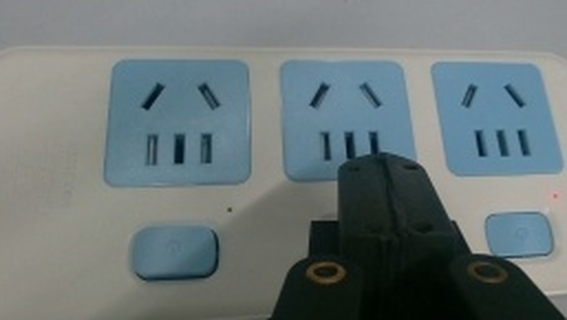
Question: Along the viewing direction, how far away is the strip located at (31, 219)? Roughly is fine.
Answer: 11 cm

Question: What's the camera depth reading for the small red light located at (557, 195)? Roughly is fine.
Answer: 12 cm

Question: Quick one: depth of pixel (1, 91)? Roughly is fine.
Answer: 12 cm

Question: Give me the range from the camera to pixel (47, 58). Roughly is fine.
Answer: 13 cm

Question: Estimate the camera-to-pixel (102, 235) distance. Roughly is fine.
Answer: 11 cm

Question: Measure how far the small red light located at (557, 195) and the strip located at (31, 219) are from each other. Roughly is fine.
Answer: 13 cm

